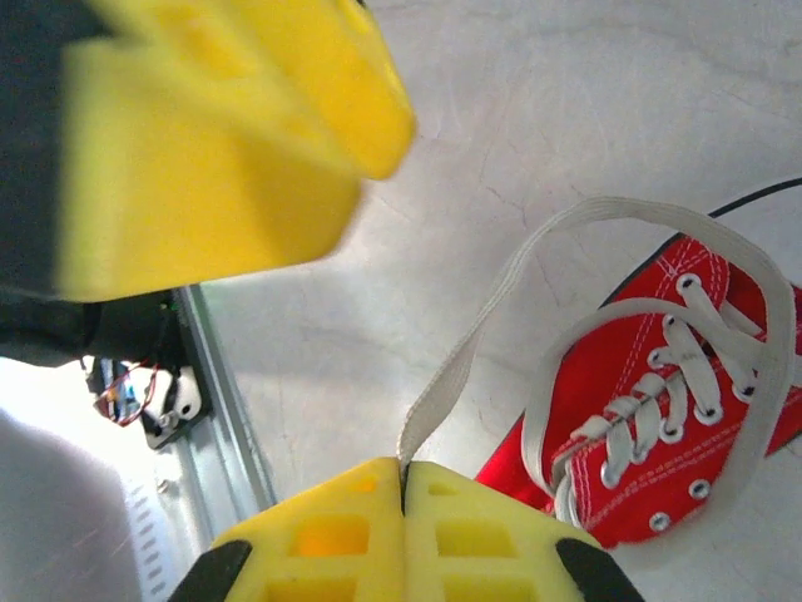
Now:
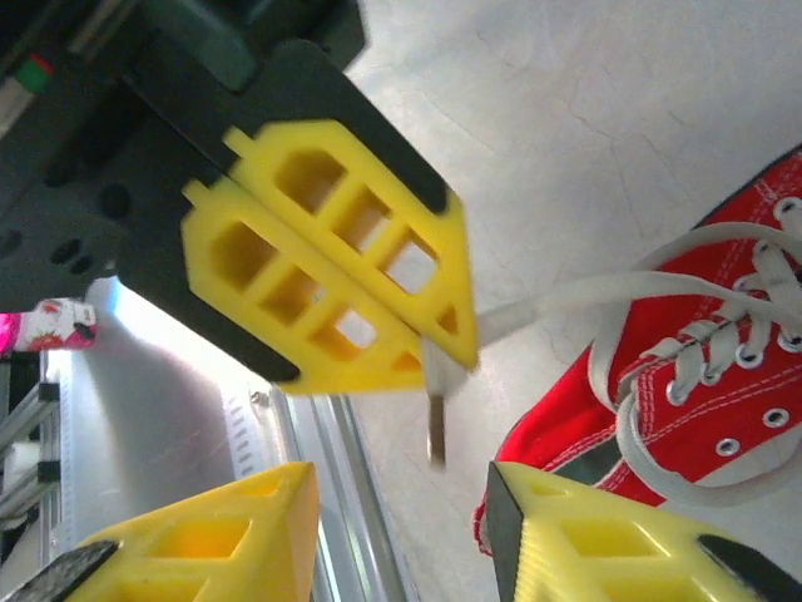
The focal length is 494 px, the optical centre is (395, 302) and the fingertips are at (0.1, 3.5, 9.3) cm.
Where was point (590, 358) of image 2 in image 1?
[522, 435]
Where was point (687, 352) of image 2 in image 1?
[615, 431]
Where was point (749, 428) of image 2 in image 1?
[677, 501]
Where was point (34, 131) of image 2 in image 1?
out of view
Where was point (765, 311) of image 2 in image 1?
[680, 385]
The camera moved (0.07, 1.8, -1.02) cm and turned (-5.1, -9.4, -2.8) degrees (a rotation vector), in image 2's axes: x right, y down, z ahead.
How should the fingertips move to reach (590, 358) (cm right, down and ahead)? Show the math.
Match in image 1: (522, 435)
Lens distortion: small
Corrected for the turn = (522, 435) rotated by (5.1, 9.4, 2.8) degrees = (603, 403)
Disparity in y = 403 - 358 = 45 px
Pixels from centre = 403 - 302 = 101 px
Depth = (focal length * move down - pixels from centre * move ahead) / disparity = (494 * 1.8 - 101 * (-1.02)) / 45 = (889.2 - (-103.02)) / 45 = 992.22 / 45 = 22.0 cm
Right of the camera = (x - centre x) * depth / focal length = (590 - 395) * 22.0 / 494 = 8.7 cm
Down from the camera = (y - centre y) * depth / focal length = (358 - 302) * 22.0 / 494 = 2.5 cm
From the fingertips = (right, down, depth) - fingertips = (8.7, 2.5, 22.0) - (0.1, 3.5, 9.3) = (8.6, -1.0, 12.7) cm
If I closed now, would that point be between the fingertips? no
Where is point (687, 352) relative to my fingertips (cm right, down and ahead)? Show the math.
Match in image 1: (615, 431)
Lens distortion: small
Corrected for the turn = (615, 431) rotated by (5.1, 9.4, 2.8) degrees = (708, 408)
Disparity in y = 408 - 352 = 56 px
Pixels from centre = 408 - 302 = 106 px
Depth = (focal length * move down - pixels from centre * move ahead) / disparity = (494 * 1.8 - 106 * (-1.02)) / 56 = (889.2 - (-108.12)) / 56 = 997.32 / 56 = 17.8 cm
Right of the camera = (x - centre x) * depth / focal length = (687 - 395) * 17.8 / 494 = 10.5 cm
Down from the camera = (y - centre y) * depth / focal length = (352 - 302) * 17.8 / 494 = 1.8 cm
From the fingertips = (right, down, depth) - fingertips = (10.5, 1.8, 17.8) - (0.1, 3.5, 9.3) = (10.4, -1.7, 8.5) cm
If I closed now, would that point be between the fingertips? no
